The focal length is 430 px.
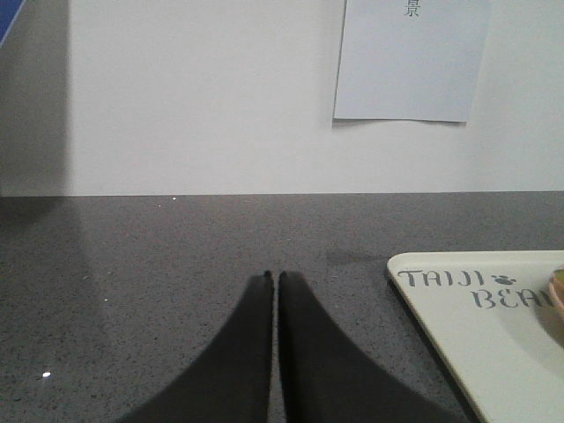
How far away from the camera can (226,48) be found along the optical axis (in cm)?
60.9

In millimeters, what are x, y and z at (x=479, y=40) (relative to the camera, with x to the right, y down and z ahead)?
(301, -218, 625)

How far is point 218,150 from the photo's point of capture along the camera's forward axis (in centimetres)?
65.3

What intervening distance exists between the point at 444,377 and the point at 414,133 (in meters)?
0.448

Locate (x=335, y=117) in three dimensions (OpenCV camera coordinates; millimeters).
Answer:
(96, -111, 647)

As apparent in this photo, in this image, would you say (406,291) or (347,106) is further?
(347,106)

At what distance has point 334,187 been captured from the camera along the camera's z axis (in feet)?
2.251

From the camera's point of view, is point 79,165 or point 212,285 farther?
point 79,165

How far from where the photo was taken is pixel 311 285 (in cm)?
40.3

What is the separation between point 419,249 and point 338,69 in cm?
28.7

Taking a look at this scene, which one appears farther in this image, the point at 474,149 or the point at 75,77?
the point at 474,149

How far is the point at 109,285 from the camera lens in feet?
1.304

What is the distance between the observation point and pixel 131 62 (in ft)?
1.979

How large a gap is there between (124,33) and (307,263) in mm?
401

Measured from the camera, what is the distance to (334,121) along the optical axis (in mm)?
652

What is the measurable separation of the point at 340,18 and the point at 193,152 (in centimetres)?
28.6

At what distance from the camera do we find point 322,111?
647mm
